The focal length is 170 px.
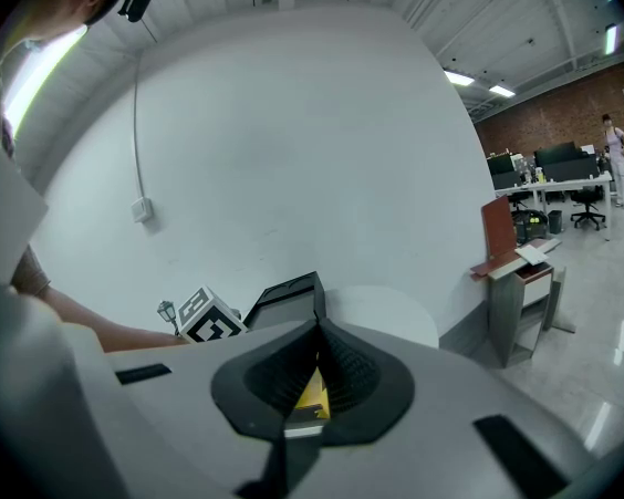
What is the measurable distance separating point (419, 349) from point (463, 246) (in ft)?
3.59

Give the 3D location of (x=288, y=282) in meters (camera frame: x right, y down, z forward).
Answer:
(-0.084, 0.117, 0.582)

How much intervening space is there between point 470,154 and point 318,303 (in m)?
1.27

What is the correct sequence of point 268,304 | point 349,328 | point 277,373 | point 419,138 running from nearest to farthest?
point 277,373 < point 349,328 < point 268,304 < point 419,138

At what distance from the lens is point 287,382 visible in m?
0.08

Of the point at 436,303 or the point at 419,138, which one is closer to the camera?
the point at 419,138

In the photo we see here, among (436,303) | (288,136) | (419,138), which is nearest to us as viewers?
(288,136)

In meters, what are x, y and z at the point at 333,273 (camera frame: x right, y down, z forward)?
(0.090, 0.103, 0.694)

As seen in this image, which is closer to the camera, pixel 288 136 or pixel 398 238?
pixel 288 136

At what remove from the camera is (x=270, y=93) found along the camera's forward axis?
55.9cm

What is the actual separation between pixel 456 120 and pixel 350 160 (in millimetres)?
874

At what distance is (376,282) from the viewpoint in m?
0.72

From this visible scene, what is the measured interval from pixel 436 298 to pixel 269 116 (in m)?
1.24

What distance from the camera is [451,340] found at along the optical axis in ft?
2.76

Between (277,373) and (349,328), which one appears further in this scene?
(349,328)

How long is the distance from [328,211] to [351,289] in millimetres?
317

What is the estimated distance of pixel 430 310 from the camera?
0.79 metres

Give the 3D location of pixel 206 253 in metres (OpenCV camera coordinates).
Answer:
(-0.432, 0.022, 0.628)

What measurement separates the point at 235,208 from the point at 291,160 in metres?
0.29

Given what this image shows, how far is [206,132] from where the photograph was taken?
55.6 cm

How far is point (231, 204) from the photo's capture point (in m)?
0.61

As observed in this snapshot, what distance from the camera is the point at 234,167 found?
0.59 m

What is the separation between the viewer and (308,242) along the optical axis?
0.67m
